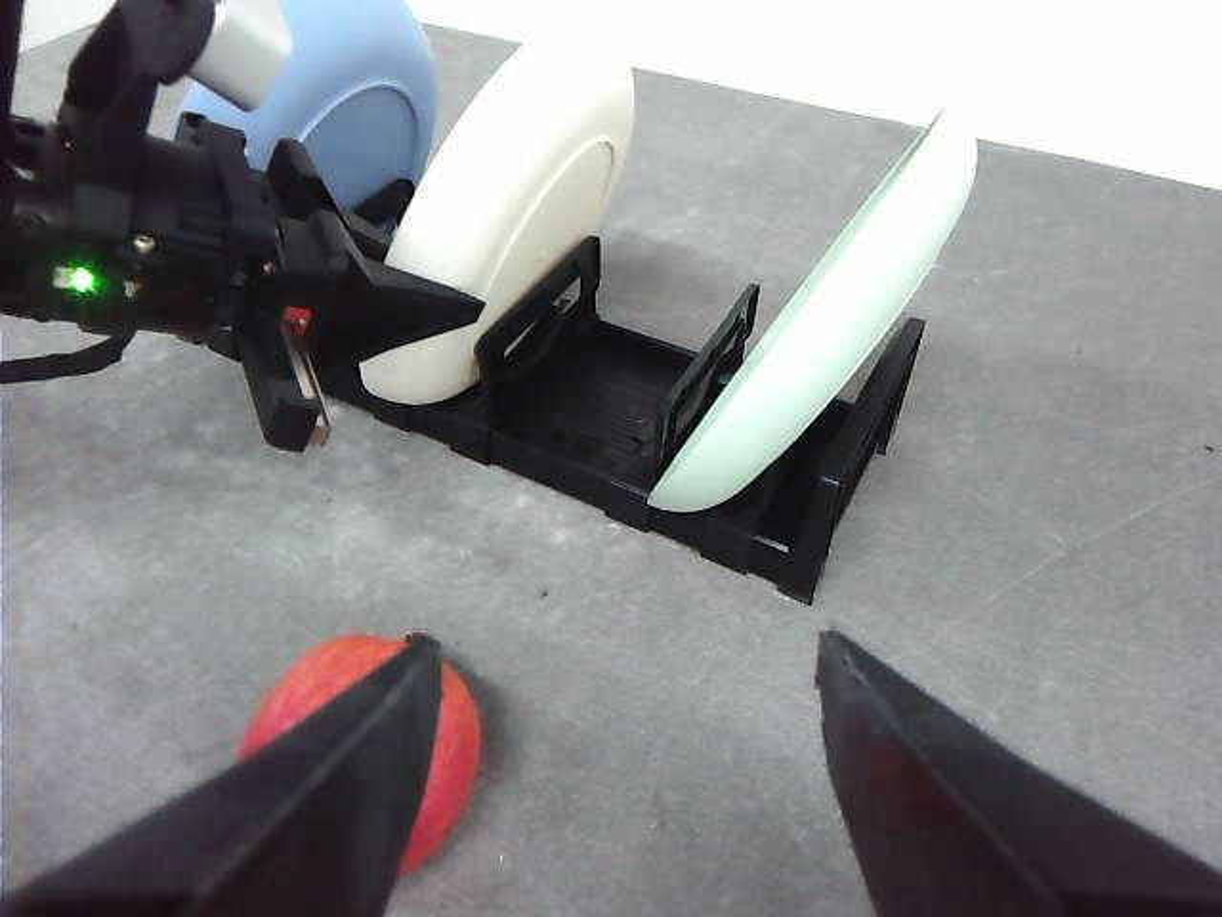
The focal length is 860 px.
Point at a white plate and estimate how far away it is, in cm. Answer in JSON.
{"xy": [842, 310], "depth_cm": 27.2}
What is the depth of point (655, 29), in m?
0.75
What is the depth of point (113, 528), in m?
0.41
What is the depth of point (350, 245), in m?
0.33
